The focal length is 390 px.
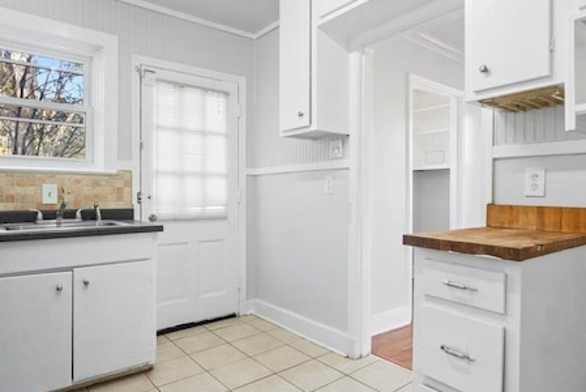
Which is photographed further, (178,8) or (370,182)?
(178,8)

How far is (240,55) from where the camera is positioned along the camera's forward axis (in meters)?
3.54

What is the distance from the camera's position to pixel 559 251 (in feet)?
4.32

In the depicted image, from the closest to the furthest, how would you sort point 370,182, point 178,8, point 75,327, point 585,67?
point 585,67 < point 75,327 < point 370,182 < point 178,8

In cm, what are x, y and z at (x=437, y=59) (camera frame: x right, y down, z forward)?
(133, -125, 352)

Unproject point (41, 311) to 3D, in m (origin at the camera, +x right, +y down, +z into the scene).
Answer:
(-1.30, 0.60, 2.10)

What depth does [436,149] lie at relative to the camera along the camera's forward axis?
4109 mm

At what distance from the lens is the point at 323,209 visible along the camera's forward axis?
2820 mm

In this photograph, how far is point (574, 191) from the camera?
1532 millimetres

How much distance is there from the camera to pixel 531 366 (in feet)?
3.88

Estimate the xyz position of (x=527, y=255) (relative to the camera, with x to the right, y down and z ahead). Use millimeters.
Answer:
(716, 181, 1140)

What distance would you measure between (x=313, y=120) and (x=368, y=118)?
0.40 m

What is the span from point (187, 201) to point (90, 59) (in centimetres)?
124

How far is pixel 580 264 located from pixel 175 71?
9.75ft

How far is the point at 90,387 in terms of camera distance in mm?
2269

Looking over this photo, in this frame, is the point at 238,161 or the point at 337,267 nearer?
the point at 337,267

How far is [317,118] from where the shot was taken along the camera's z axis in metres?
2.47

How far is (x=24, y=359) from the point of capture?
2042mm

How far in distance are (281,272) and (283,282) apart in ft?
0.29

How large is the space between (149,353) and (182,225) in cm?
108

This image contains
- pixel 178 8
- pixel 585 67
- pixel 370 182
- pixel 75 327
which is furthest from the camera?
pixel 178 8

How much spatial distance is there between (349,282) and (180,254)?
1.42 metres

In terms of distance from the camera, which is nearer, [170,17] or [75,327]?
[75,327]
